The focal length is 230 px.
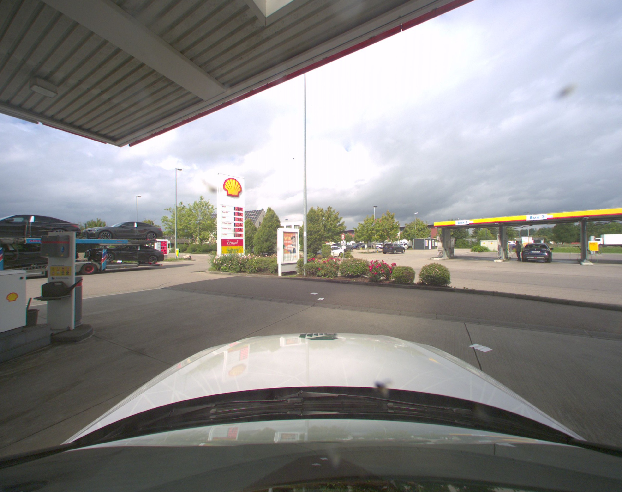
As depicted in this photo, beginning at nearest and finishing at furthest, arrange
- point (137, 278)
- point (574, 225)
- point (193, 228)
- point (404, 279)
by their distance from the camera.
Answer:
point (404, 279), point (137, 278), point (574, 225), point (193, 228)

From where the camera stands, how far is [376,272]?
9351 mm

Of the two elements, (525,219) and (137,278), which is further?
(525,219)

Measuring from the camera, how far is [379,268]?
30.6 ft

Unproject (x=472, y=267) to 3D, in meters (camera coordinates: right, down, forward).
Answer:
(11.28, 1.58, 16.68)

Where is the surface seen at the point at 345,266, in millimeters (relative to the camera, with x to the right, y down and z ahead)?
(1366, 980, 10416)

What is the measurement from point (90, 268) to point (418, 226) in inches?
2047

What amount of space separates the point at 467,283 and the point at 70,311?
1256 centimetres

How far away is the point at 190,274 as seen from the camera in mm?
15231

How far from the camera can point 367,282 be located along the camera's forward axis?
30.6 ft

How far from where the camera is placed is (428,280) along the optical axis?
27.0 feet

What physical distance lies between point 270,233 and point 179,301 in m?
25.7

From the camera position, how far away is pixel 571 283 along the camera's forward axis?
32.2 feet

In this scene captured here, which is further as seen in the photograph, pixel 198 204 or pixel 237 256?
pixel 198 204

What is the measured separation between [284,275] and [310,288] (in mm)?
5119

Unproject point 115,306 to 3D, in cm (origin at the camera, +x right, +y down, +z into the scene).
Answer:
(-559, 172, 651)

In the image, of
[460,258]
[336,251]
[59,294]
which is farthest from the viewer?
[336,251]

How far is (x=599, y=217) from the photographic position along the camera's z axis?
59.1 ft

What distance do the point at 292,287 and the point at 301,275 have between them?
148 inches

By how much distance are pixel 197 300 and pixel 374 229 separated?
37.8 metres

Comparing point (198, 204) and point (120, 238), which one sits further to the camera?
point (198, 204)

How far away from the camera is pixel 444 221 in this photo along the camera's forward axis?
23.3 metres

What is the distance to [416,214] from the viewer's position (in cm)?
5284
